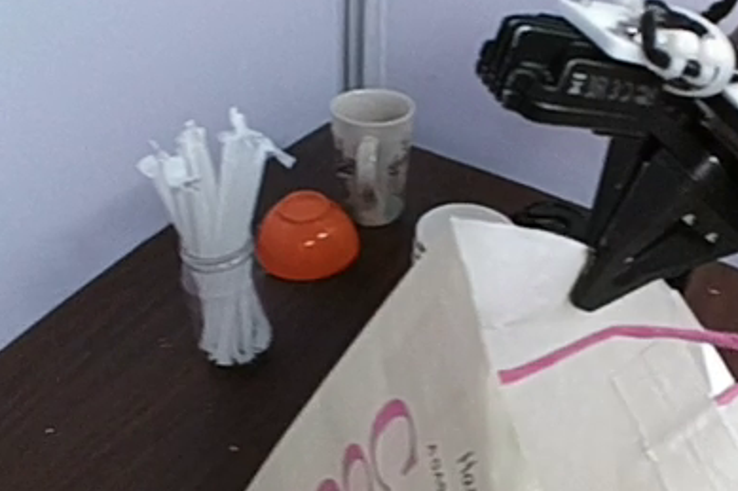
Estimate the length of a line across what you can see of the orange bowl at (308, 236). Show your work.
Actual size ≈ 9.7 cm
Edges: (308, 192), (308, 281)
Apparent size = 281 - 192 = 89 px
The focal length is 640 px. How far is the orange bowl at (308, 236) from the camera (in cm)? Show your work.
Depth = focal length · actual size / apparent size = 640 · 9.7 / 89 = 69.8 cm
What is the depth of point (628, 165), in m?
0.23
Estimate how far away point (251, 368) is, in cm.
56.2
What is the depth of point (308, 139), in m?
0.89
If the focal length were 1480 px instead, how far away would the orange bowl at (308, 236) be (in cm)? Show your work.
Depth = focal length · actual size / apparent size = 1480 · 9.7 / 89 = 161.3 cm
